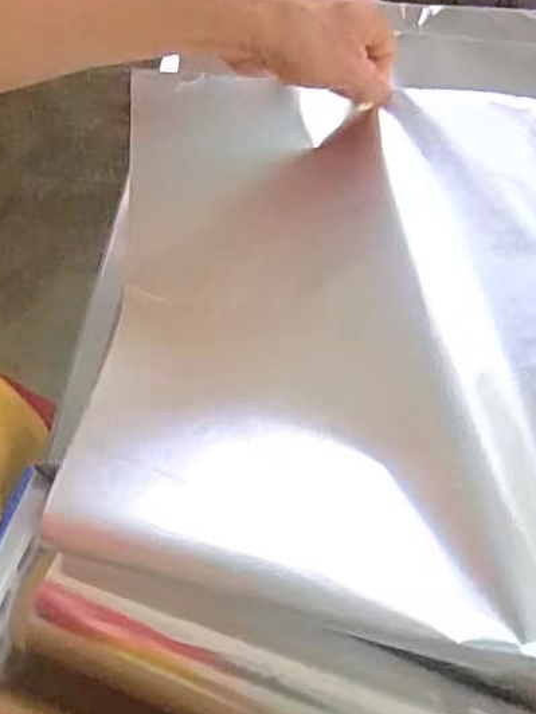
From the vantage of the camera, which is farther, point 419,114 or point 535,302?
point 419,114

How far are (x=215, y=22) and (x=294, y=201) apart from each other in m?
0.124

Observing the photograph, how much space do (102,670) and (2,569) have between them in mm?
74

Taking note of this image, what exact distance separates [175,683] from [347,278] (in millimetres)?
244

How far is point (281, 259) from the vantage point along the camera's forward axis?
47.9 cm

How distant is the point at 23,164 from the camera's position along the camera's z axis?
1.462m

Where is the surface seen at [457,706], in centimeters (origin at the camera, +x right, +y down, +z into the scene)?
(9.1, 16.8, 39.2)

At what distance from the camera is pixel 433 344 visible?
44.5cm

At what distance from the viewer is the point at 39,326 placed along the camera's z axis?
52.87 inches

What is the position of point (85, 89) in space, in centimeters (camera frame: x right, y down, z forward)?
(-36.2, -53.3, 144.3)

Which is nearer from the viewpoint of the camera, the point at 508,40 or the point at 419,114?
the point at 419,114

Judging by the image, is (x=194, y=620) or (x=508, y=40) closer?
(x=194, y=620)

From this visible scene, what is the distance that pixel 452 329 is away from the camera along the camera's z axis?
1.464ft

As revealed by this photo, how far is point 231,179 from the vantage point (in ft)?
1.623

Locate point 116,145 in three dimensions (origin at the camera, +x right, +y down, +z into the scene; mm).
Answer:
(-302, -424, 1459)

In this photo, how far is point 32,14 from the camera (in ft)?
1.216

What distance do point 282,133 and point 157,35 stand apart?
11.6 cm

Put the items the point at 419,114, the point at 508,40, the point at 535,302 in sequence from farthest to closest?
the point at 508,40 → the point at 419,114 → the point at 535,302

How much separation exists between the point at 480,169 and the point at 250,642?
0.312m

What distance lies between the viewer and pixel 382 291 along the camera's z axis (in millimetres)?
461

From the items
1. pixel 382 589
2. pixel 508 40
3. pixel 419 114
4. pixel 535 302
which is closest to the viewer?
pixel 382 589

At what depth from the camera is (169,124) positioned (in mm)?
493

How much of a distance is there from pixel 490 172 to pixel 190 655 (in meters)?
0.335
